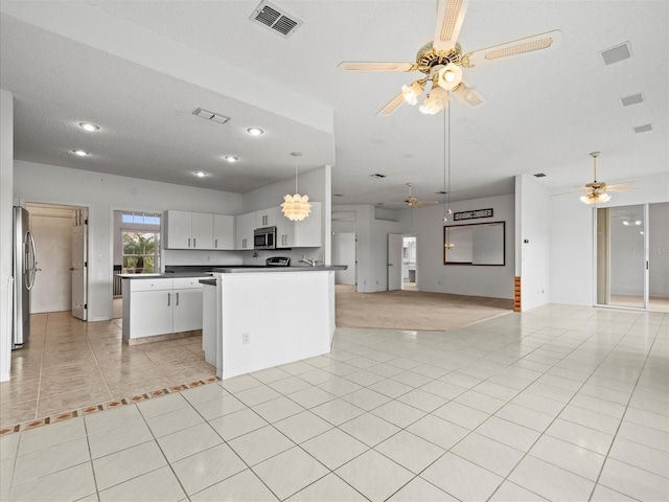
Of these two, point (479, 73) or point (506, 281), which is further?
point (506, 281)

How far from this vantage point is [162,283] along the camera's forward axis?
182 inches

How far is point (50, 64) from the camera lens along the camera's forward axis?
263cm

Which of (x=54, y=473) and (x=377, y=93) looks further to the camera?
(x=377, y=93)

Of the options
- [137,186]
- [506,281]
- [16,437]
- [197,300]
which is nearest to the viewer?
[16,437]

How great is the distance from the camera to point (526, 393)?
2.90 metres

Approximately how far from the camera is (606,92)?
12.0 ft

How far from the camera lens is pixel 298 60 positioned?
2996 millimetres

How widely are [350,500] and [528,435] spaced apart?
1.34m

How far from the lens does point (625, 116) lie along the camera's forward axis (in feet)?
14.1

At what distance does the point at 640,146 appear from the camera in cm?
547

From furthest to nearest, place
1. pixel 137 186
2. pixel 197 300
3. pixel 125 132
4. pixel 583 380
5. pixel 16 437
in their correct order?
pixel 137 186, pixel 197 300, pixel 125 132, pixel 583 380, pixel 16 437

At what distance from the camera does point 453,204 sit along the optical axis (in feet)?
36.3

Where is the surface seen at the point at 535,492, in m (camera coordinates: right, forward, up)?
(1.01, 1.67, -1.21)

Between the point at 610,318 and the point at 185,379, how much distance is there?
768 centimetres

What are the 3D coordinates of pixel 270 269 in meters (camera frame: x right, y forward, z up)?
(-0.68, 3.51, -0.19)

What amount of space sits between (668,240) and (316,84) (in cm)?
855

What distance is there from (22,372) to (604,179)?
10830 mm

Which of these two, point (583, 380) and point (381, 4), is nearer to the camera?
point (381, 4)

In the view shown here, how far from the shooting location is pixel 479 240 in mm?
10414

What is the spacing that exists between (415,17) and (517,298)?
656 centimetres

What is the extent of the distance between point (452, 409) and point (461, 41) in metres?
2.98

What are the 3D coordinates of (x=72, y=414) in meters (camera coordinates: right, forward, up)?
(-1.96, 2.49, -1.22)
